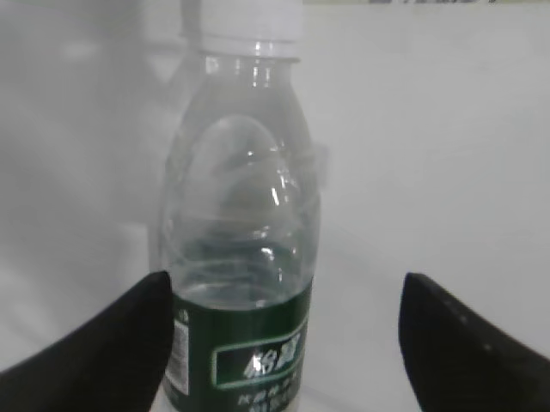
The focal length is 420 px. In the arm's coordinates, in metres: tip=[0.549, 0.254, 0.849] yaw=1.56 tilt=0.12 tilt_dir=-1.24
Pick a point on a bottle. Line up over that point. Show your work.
Bottle: pixel (241, 199)
Going straight down, the gripper lands at: (301, 207)
Error right in the picture ~ -0.026 m
Error up in the picture ~ 0.004 m
Picture right, in the arm's axes = (cos(yaw), sin(yaw)) = (cos(1.56), sin(1.56)) = (0.011, 1.000)
Picture up, in the arm's axes = (-sin(yaw), cos(yaw)) = (-1.000, 0.011)
Move = error right * picture right + error up * picture up = -0.026 * (0.011, 1.000) + 0.004 * (-1.000, 0.011) = (-0.004, -0.026) m
New position = tip + move = (0.549, 0.254) + (-0.004, -0.026) = (0.545, 0.228) m
Distance to move = sqrt((-0.004)**2 + (-0.026)**2) = 0.026 m
Lined up before the move (within 0.02 m)? 0.026 >= 0.02, so no
